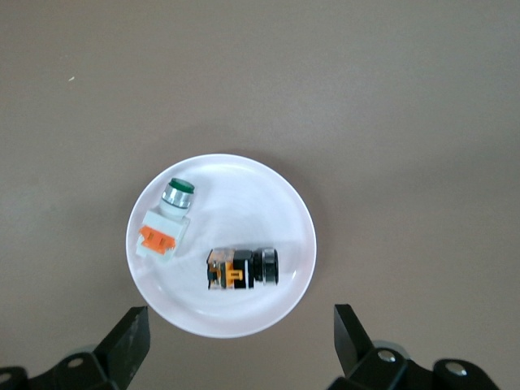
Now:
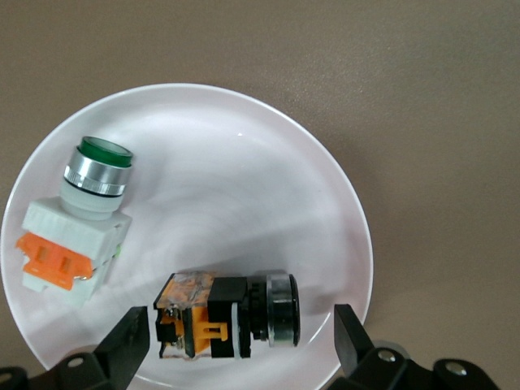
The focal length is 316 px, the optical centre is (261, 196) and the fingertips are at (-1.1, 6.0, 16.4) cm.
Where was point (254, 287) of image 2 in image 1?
[256, 255]
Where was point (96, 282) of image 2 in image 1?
[174, 252]
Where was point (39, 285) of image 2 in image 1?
[145, 253]
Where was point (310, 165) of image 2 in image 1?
[285, 192]
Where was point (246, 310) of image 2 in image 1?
[252, 264]
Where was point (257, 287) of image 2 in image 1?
[257, 255]
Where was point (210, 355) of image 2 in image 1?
[233, 287]
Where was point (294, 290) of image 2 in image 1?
[276, 256]
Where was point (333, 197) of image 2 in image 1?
[296, 209]
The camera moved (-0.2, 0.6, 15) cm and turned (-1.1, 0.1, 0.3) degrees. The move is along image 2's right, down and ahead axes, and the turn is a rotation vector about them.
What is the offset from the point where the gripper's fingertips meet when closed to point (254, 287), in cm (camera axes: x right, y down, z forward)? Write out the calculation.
In image 1: (256, 255)
Lens distortion: small
Without the rotation = (256, 255) rotated by (1.1, -0.1, -0.3) degrees = (256, 249)
Disparity in y = 249 − 287 = -38 px
Pixels from centre = 249 − 196 = 53 px
Depth = (focal length × move down − pixels from centre × move ahead) ÷ disparity = (316 × 0.6 − 53 × 15) ÷ (-38) = (189.6 − 795) ÷ (-38) = -605.4 ÷ (-38) = 15.9 cm
Right of the camera = (x − centre x) × depth ÷ focal length = (254 − 261) × 15.9 ÷ 316 = -0.4 cm
Down from the camera = (y − centre y) × depth ÷ focal length = (287 − 196) × 15.9 ÷ 316 = 4.6 cm
From the fingertips = (right, down, depth) − fingertips = (-0.4, 4.6, 15.9) − (-1.1, 6.0, 16.4) = (0.7, -1.4, -0.5) cm
Would the fingertips close on that exact spot? maybe
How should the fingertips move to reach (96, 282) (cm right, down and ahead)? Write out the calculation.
In image 1: (174, 252)
Lens distortion: small
Without the rotation = (174, 252) rotated by (1.1, -0.1, -0.3) degrees = (174, 246)
Disparity in x = 174 − 96 = 78 px
Pixels from centre = 174 − 261 = -87 px
Depth = (focal length × move right − pixels from centre × move ahead) ÷ disparity = (316 × (-0.2) − (-87) × 15) ÷ 78 = (-63.2 − (-1305)) ÷ 78 = 1241.8 ÷ 78 = 15.9 cm
Right of the camera = (x − centre x) × depth ÷ focal length = (96 − 261) × 15.9 ÷ 316 = -8.3 cm
Down from the camera = (y − centre y) × depth ÷ focal length = (282 − 196) × 15.9 ÷ 316 = 4.3 cm
From the fingertips = (right, down, depth) − fingertips = (-8.3, 4.3, 15.9) − (-1.1, 6.0, 16.4) = (-7.2, -1.7, -0.5) cm
Would the fingertips close on that exact spot? no
